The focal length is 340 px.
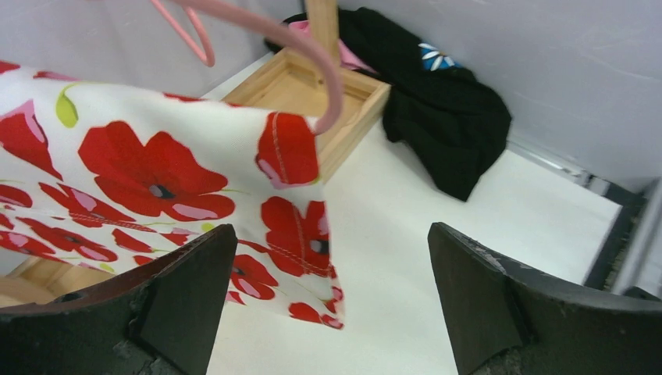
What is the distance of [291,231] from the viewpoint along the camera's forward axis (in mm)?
142

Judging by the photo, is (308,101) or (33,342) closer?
(33,342)

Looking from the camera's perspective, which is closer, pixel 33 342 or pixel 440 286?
pixel 33 342

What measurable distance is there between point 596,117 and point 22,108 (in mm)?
654

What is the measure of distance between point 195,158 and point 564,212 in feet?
1.73

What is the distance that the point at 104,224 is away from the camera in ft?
0.58

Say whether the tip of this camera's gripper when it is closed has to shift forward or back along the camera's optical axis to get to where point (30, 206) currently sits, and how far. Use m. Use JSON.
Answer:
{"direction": "forward", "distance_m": 0.032}

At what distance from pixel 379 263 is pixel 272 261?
30.6cm

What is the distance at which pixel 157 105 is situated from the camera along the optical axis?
0.11 metres

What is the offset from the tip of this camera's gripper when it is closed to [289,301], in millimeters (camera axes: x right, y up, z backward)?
(-26, -49, -53)

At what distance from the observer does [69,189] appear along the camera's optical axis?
151mm

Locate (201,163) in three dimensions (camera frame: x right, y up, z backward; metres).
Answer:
(-0.048, 0.009, -0.120)

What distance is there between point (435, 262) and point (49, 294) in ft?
1.68

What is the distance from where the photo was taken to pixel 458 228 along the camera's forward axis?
1.571ft

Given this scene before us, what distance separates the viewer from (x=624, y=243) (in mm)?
460

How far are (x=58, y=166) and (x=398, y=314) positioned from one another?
376 millimetres

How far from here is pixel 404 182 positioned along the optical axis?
0.53 metres

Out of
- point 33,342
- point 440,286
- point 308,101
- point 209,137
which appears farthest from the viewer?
point 308,101

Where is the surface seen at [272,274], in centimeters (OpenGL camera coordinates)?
(-3.5, -4.7, -18.4)

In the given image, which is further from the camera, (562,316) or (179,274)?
(179,274)

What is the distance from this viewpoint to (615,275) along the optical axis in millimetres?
433

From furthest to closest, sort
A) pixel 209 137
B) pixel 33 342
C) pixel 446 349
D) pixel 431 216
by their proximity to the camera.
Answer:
pixel 431 216, pixel 446 349, pixel 209 137, pixel 33 342

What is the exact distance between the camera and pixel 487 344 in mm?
93

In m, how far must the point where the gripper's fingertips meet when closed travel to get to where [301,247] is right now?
0.01

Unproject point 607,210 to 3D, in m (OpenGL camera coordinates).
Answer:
(0.391, -0.032, -0.481)

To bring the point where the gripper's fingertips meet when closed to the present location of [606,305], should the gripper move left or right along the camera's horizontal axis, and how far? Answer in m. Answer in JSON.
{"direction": "right", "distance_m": 0.051}

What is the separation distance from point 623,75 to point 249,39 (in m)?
0.64
